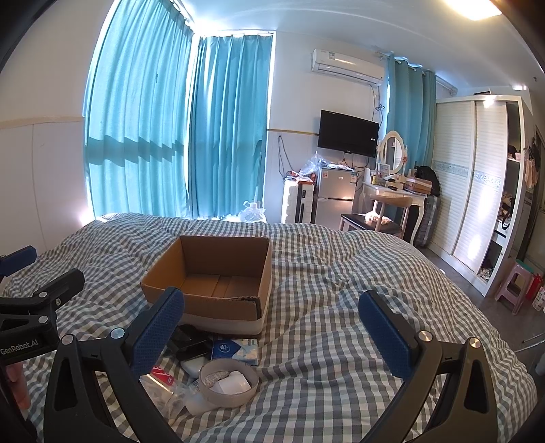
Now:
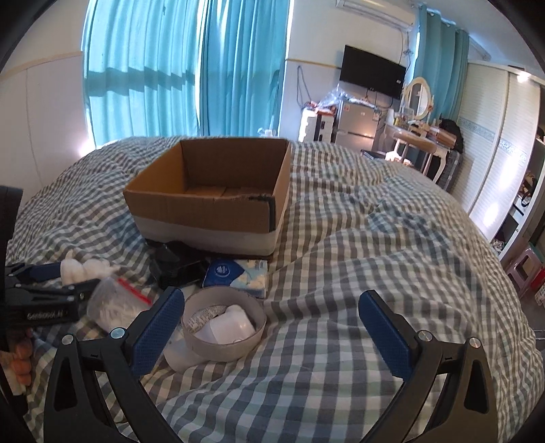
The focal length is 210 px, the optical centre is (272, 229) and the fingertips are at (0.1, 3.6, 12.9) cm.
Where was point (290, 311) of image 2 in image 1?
[275, 374]
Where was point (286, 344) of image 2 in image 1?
[273, 394]
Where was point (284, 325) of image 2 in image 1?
[272, 383]
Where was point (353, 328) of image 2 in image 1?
[318, 382]
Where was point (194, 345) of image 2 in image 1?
[208, 396]
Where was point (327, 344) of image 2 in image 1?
[300, 393]
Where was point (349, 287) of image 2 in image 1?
[316, 355]
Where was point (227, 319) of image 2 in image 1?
[230, 380]
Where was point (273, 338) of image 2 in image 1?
[264, 392]
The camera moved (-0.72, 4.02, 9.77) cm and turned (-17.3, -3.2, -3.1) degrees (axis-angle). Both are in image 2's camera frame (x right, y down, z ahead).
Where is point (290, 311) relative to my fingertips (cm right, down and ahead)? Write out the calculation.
In image 1: (275, 374)
Lens distortion: too large to triangulate
Depth ~ 20.4 cm
Right of the camera ~ 1.8 cm
Down from the camera ~ 8.5 cm
Offset = (right, down, depth) - fingertips = (1.8, 8.5, 20.4) - (0.1, 3.6, 12.9) = (1.7, 4.9, 7.5) cm
Would the fingertips close on that exact spot? no
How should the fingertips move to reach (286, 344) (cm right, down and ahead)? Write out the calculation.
In image 1: (273, 394)
Lens distortion: too large to triangulate
Depth ~ 16.1 cm
Right of the camera ~ 1.2 cm
Down from the camera ~ 9.8 cm
Offset = (right, down, depth) - fingertips = (1.2, 9.8, 16.1) - (0.1, 3.6, 12.9) = (1.1, 6.2, 3.2) cm
Would the fingertips close on that exact spot? no
